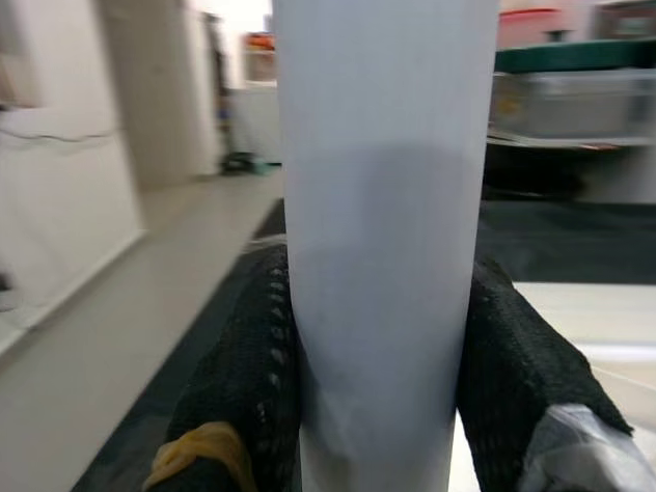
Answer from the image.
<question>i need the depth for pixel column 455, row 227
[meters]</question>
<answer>About 0.06 meters</answer>
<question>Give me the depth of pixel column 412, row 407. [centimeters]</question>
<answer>About 7 centimeters</answer>
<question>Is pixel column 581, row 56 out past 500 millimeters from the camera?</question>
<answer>Yes</answer>
